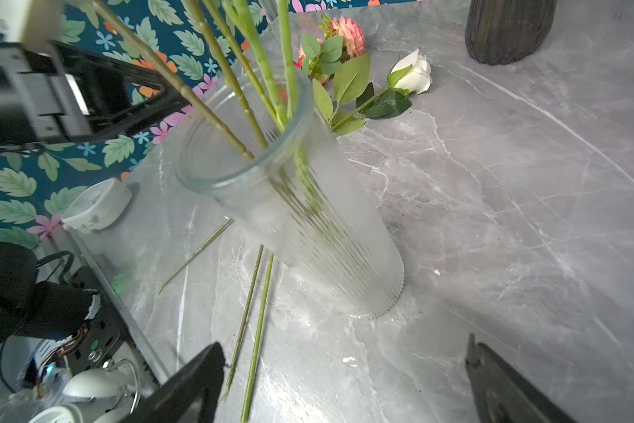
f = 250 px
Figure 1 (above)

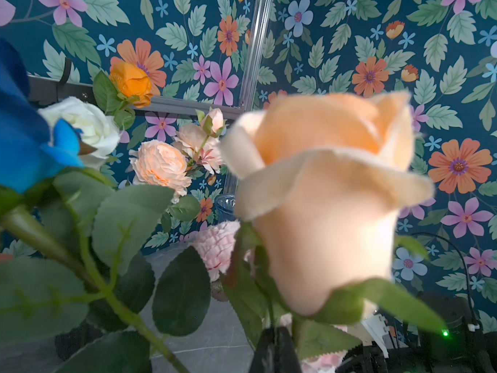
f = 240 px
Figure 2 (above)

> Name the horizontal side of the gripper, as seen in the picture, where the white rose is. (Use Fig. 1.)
Right
